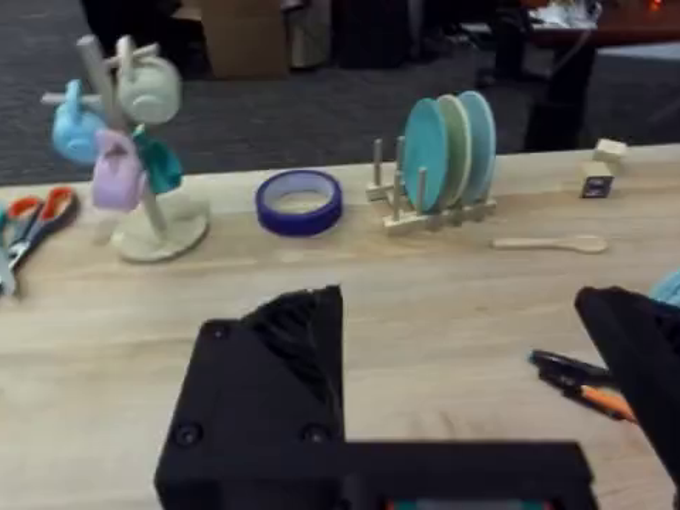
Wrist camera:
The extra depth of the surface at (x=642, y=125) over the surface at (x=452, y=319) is 192.9 centimeters.
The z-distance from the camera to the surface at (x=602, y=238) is 53.0 centimeters.
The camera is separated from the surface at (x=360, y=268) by 51.4 centimeters.
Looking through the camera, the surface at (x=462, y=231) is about 55.0 centimeters away.
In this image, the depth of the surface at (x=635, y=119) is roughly 243.7 centimeters.
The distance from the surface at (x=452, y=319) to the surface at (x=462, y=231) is 12.6 centimeters.
